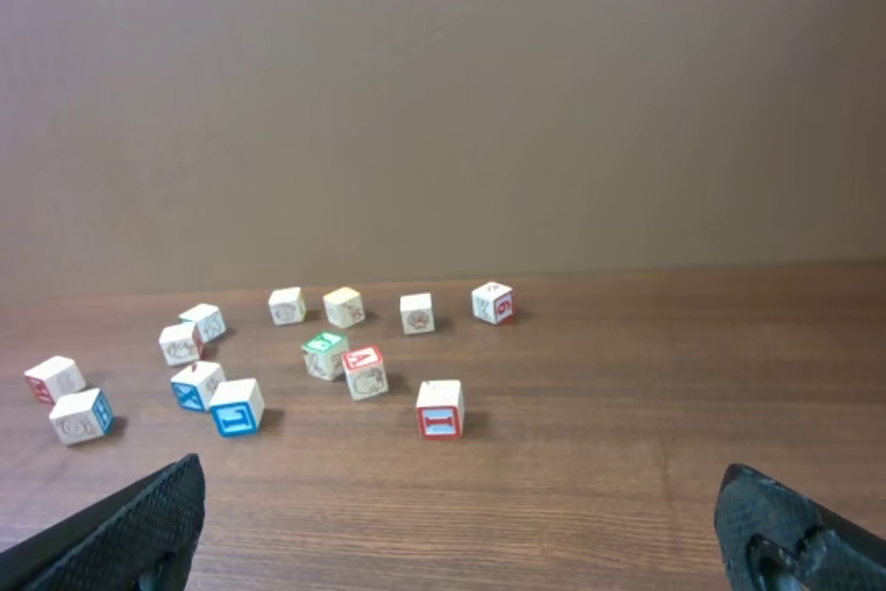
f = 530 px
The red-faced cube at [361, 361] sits 43.5 cm from the camera.
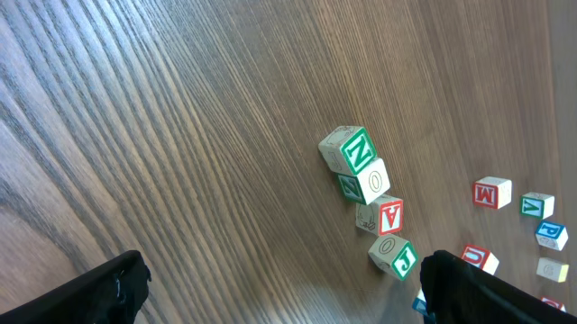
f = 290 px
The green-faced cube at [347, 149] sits 22.5 cm from the camera.
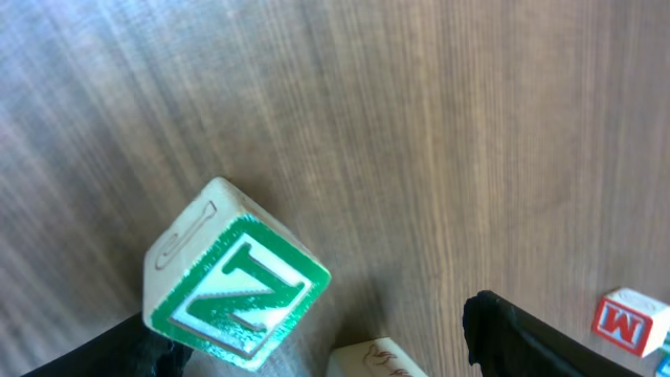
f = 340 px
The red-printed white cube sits 22.5 cm from the camera.
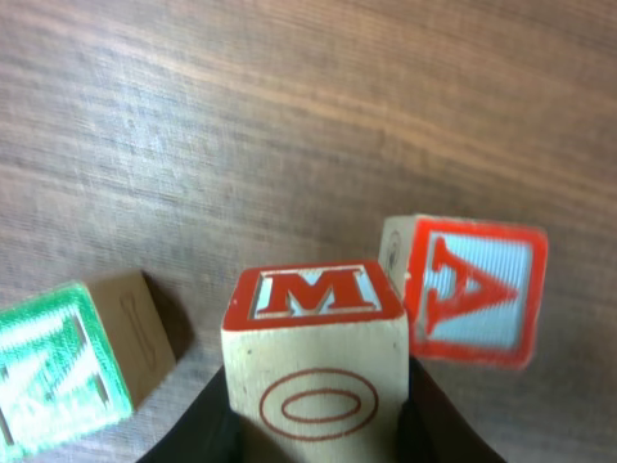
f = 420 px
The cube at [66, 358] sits 8.4 cm from the camera.
